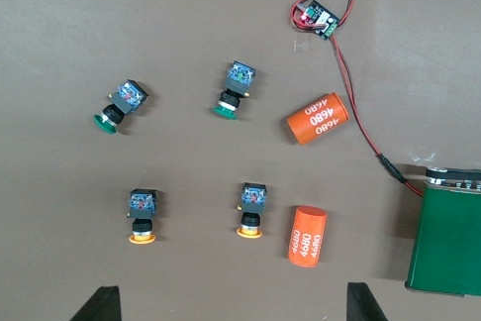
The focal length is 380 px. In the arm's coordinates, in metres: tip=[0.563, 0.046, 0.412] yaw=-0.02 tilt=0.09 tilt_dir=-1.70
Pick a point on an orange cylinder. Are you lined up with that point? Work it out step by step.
Orange cylinder: at (322, 116)
Where the gripper would land: (256, 140)
Error right in the image ≈ 0.092 m
Error up in the image ≈ 0.040 m
Image right, in the arm's axes = (cos(yaw), sin(yaw)) = (cos(-0.02), sin(-0.02)) = (1.000, -0.020)
Image up, in the arm's axes = (-sin(yaw), cos(yaw)) = (0.020, 1.000)
Move = error right × image right + error up × image up = 0.092 × (1.000, -0.020) + 0.040 × (0.020, 1.000) = (0.093, 0.038) m
Target = tip + move = (0.563, 0.046) + (0.093, 0.038) = (0.656, 0.084) m
Distance to move = √(0.093² + 0.038²) = 0.100 m
Lined up (within 0.02 m)? 0.100 ≥ 0.02, so no
